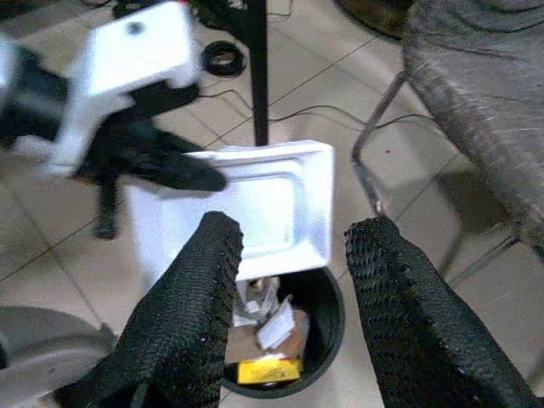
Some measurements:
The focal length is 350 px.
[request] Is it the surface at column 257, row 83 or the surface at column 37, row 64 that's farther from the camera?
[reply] The surface at column 257, row 83.
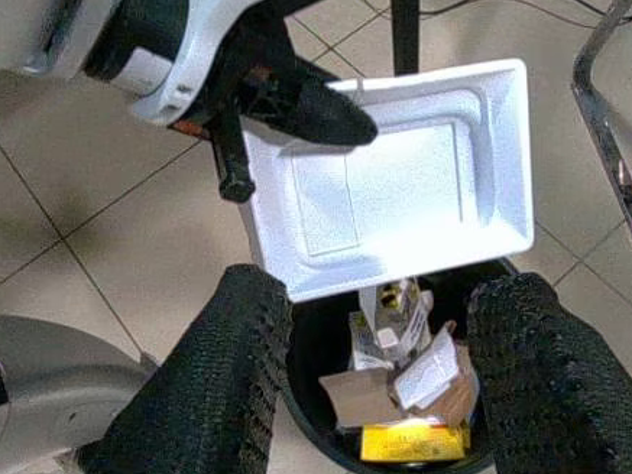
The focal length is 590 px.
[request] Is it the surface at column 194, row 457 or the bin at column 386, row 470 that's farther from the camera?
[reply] The bin at column 386, row 470.
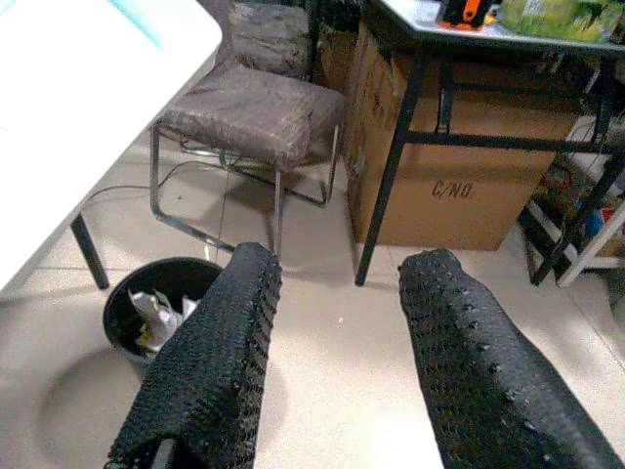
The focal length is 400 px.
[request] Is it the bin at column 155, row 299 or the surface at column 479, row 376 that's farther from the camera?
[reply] The bin at column 155, row 299.
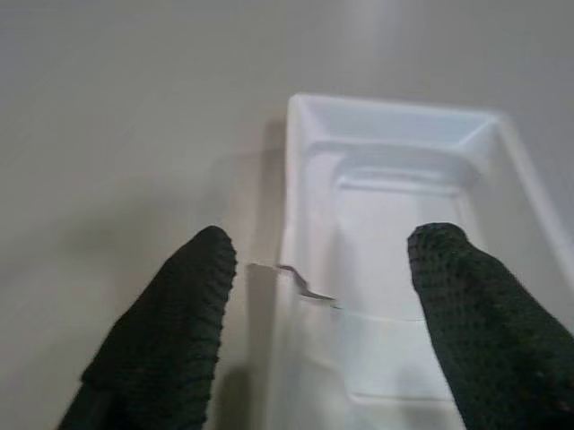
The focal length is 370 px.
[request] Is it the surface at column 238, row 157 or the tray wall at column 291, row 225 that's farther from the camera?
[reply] The surface at column 238, row 157.
